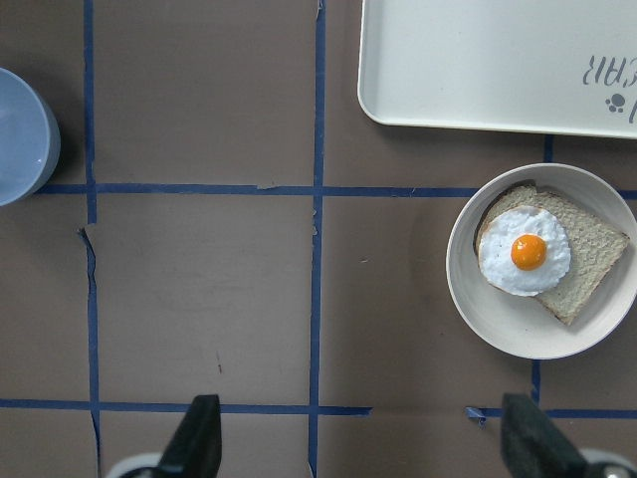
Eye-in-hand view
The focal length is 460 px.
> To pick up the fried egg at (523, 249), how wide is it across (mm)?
Approximately 91 mm.
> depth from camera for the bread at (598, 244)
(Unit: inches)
I'd say 18.3 in.
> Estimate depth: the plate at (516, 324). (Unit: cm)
Depth: 49.0 cm.
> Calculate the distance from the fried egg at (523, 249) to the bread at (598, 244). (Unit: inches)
Looks like 3.2 in.
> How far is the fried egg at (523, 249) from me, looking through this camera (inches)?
Looks like 17.9 in.
